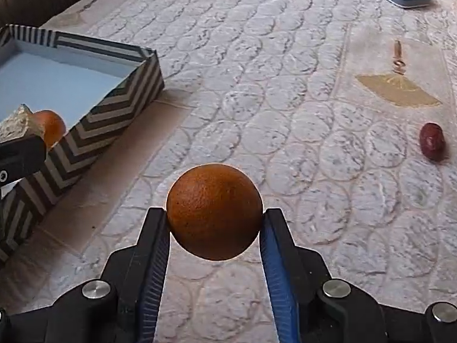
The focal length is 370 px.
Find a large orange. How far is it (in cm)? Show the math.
Pixel: (212, 205)
Edges: (166, 212), (262, 212)
Apparent size = 262 - 166 = 96 px
True size: about 3.1 cm
Distance from the camera = focal length * true size / apparent size = 370 * 3.1 / 96 = 11.9 cm
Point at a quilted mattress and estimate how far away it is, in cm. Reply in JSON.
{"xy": [279, 55], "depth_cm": 31.5}
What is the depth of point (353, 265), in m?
0.169
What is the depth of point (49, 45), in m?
0.338
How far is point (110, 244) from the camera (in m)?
0.194
